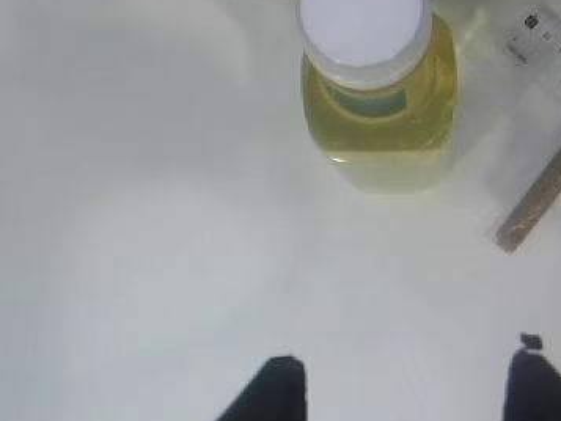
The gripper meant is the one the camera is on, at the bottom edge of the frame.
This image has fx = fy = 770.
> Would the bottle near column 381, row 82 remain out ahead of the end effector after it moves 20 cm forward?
No
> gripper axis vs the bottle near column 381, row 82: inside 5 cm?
Yes
